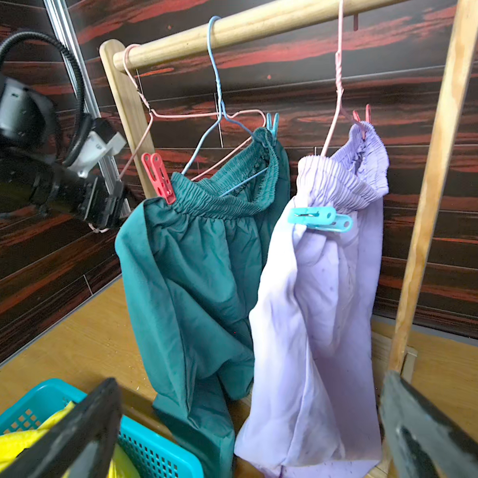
in the photo, which way should the gripper shift sideways to get out of the way of the red clothespin at (150,160)?
Answer:
right
Compared with the red clothespin at (150,160), is the light blue clothespin at (318,218) on the right or the left in the picture?
Answer:
right
Should the gripper go up or down in the frame to retreat from the red clothespin at (150,160)?
Answer:
down
